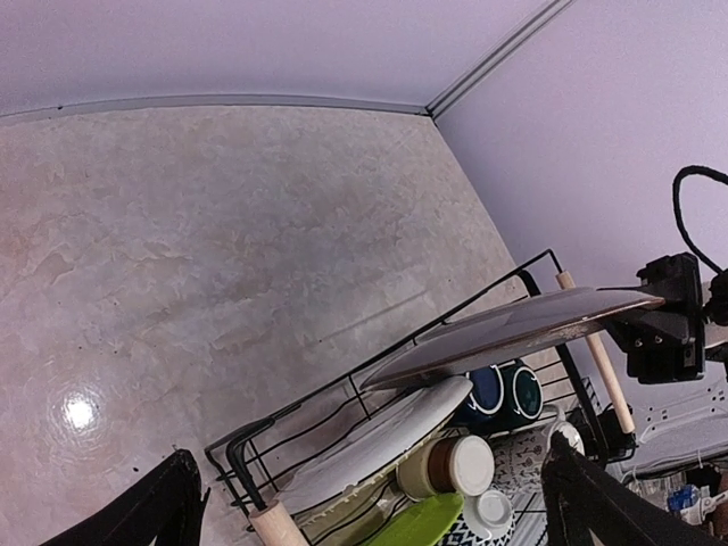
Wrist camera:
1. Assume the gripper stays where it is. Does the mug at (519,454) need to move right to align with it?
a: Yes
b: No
b: No
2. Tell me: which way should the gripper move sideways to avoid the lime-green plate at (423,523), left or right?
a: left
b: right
a: left
